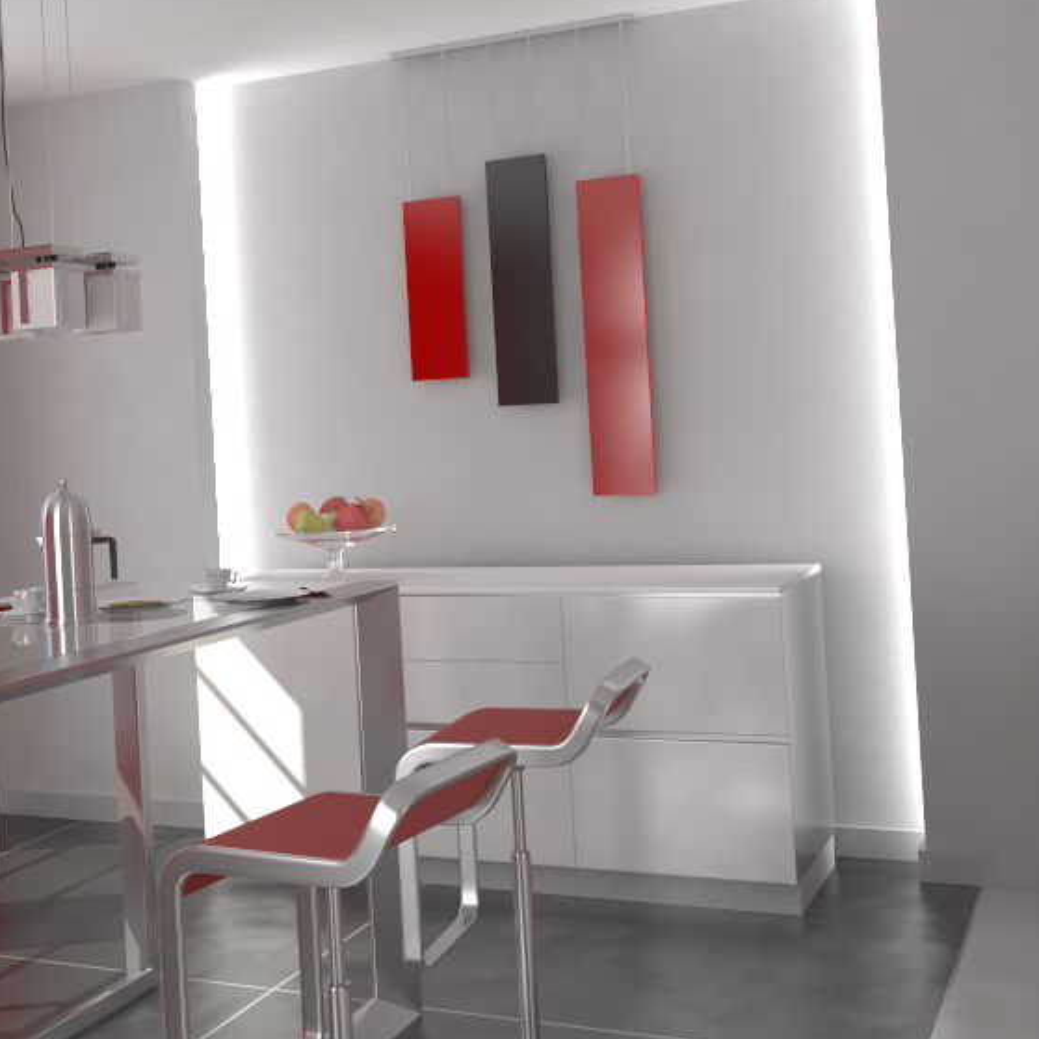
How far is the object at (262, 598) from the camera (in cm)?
348.5
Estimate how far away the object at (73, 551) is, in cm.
330.6
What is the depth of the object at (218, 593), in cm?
369.7
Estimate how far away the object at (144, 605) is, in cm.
347.5
